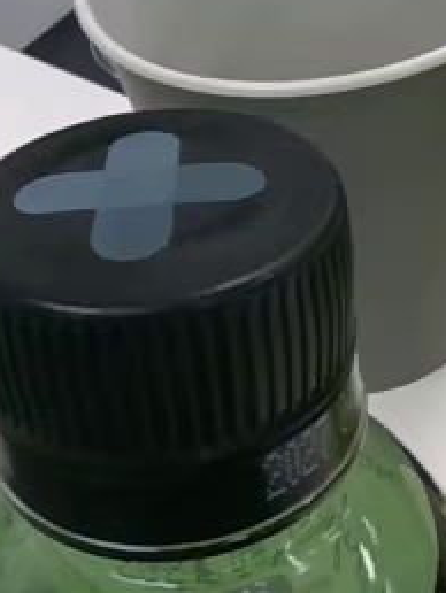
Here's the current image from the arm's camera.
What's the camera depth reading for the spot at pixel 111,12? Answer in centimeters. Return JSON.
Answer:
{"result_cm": 41.4}
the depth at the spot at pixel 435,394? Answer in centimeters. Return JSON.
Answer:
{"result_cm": 49.5}
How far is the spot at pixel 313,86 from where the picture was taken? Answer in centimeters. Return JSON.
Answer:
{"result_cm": 31.7}
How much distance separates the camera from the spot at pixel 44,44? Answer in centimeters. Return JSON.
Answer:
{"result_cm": 212.8}
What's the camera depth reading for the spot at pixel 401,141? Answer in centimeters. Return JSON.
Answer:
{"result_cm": 34.4}
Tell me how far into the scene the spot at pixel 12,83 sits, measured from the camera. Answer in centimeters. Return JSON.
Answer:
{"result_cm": 76.1}
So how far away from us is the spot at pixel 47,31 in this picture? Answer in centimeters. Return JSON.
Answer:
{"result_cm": 214.6}
